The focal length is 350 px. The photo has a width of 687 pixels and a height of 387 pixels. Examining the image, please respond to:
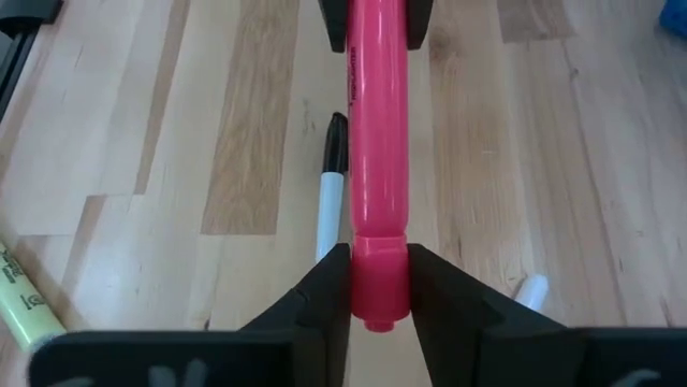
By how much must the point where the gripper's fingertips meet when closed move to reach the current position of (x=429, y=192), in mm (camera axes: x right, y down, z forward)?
(34, -20, 75)

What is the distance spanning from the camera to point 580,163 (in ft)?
0.57

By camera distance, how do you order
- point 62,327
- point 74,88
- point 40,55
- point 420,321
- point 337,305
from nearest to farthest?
point 337,305, point 420,321, point 62,327, point 74,88, point 40,55

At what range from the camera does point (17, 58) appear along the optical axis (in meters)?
0.28

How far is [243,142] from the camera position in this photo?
21.6cm

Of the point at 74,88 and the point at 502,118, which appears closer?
the point at 502,118

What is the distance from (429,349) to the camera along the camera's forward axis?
0.08 metres

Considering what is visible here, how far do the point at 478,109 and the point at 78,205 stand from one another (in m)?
0.25

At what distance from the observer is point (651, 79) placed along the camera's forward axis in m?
0.18

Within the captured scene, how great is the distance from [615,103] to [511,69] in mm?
56

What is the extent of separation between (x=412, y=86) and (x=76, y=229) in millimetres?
227

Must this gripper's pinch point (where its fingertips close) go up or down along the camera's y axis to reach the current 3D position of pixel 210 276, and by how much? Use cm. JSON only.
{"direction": "down", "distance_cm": 2.6}

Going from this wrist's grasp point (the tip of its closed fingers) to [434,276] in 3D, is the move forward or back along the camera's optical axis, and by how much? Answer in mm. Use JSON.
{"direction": "back", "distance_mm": 28}

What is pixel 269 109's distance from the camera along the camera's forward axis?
221mm

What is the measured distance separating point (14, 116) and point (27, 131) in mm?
23

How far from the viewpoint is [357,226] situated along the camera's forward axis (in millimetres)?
96

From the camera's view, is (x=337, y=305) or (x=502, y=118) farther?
(x=502, y=118)

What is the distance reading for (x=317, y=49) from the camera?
230 mm

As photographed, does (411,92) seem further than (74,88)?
No

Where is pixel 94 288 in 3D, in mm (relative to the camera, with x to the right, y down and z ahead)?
(-146, 54, 201)

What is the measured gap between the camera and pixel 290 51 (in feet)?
0.77

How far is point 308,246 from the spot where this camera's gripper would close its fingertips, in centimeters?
8.3

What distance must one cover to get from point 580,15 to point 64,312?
0.35 meters

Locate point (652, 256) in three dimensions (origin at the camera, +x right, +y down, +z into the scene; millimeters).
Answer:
(139, 28, 156)

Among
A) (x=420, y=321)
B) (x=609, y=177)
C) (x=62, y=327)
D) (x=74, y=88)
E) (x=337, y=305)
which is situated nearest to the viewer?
(x=337, y=305)

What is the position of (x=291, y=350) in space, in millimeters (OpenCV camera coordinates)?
(-5, 16, 36)

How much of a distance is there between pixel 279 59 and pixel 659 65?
21.8 centimetres
